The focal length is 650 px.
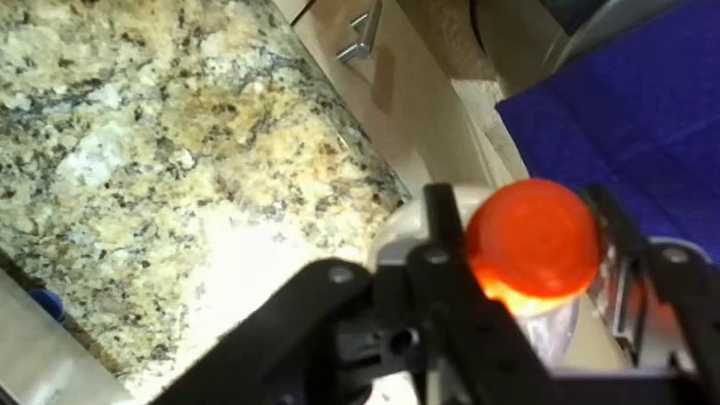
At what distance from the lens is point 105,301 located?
38.3cm

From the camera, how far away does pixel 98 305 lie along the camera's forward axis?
38.5 centimetres

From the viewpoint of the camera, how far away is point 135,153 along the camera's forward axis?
34.0 centimetres

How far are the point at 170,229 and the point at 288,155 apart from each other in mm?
79

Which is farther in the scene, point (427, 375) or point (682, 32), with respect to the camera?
point (682, 32)

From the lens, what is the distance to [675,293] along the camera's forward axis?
0.11 m

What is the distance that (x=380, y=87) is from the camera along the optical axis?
0.59 meters

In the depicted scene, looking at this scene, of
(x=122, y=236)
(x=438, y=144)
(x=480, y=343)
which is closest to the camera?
(x=480, y=343)

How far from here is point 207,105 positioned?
0.33 meters

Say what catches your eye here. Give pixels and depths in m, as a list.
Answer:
- red cap (533, 236): 0.147 m

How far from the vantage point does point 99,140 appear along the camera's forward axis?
0.34 metres

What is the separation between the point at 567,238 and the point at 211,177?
0.762 ft

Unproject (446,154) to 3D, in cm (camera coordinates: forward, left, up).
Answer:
(72.0, -9.6, 5.3)

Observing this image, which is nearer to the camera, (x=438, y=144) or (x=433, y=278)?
(x=433, y=278)

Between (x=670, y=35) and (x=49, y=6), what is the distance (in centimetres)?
38.5

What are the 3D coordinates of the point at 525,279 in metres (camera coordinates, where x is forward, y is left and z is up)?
(0.143, -0.037, -0.017)

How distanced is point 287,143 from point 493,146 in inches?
36.28

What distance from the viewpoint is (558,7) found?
49.4 centimetres
